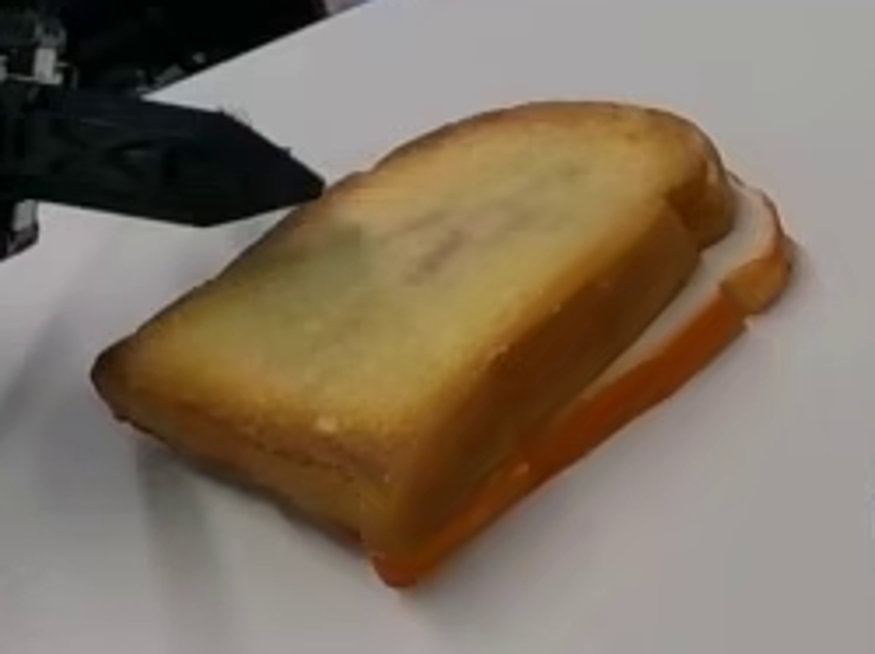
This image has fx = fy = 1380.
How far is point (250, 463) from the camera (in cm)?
32.0
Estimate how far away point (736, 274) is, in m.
0.316
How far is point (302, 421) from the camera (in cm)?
30.6
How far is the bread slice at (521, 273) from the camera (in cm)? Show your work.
True span ~ 13.9 cm
Edge pixels: (242, 479), (704, 139)
Span in the image = sqrt((704 - 242)**2 + (479 - 139)**2) = 574 px
Distance from the camera = focal length * true span / span in the image = 1380 * 13.9 / 574 = 33.4 cm
